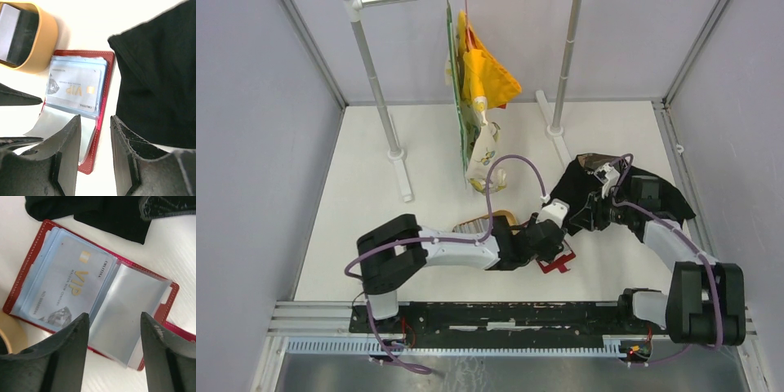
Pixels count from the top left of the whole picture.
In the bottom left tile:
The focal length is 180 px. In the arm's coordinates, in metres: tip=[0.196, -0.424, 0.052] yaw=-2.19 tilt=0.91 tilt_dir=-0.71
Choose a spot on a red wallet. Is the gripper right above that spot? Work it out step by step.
Red wallet: at (28, 265)
Where the gripper would land: (111, 313)
Error right in the image ≈ -0.083 m
Error up in the image ≈ 0.049 m
Image right, in the arm's axes = (cos(yaw), sin(yaw)) = (cos(-2.19), sin(-2.19)) = (-0.580, -0.814)
Image up, in the arm's axes = (-sin(yaw), cos(yaw)) = (0.814, -0.580)
Move = error right * image right + error up * image up = -0.083 * (-0.580, -0.814) + 0.049 * (0.814, -0.580) = (0.088, 0.039) m
New position = tip + move = (0.196, -0.424) + (0.088, 0.039) = (0.284, -0.385) m
Length of the move = sqrt(0.088^2 + 0.039^2) = 0.096 m
Lined up (within 0.02 m)? 0.096 >= 0.02, so no
